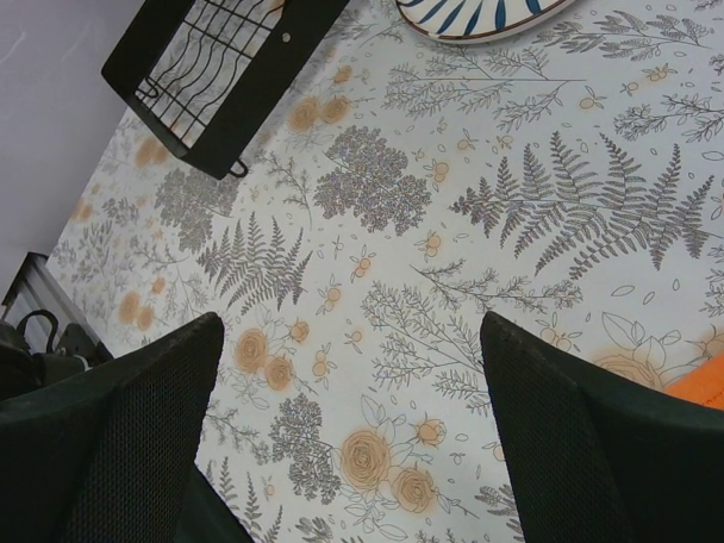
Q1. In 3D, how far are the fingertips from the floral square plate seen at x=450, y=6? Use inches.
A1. 13.8 in.

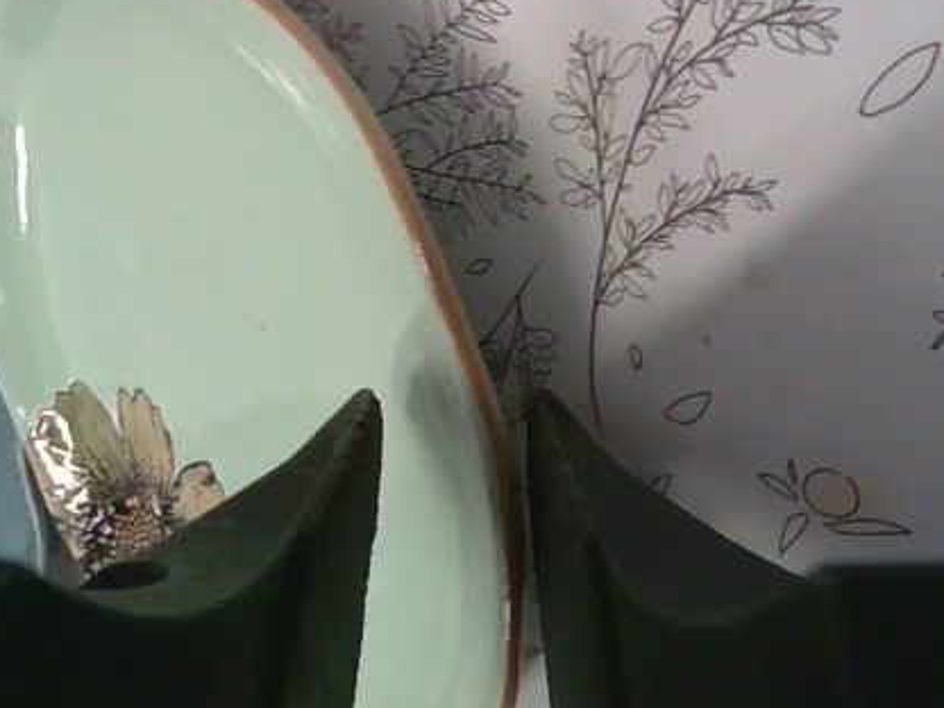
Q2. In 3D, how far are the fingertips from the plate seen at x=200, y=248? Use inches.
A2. 2.9 in.

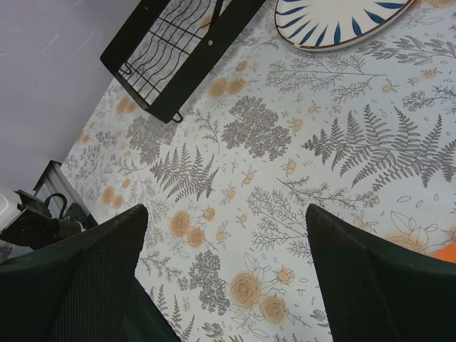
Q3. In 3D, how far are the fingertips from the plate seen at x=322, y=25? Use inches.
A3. 14.1 in.

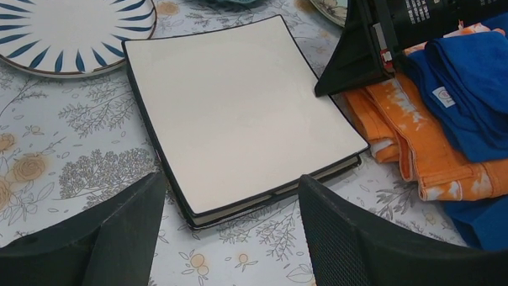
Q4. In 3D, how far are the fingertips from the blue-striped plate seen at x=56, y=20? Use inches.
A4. 14.7 in.

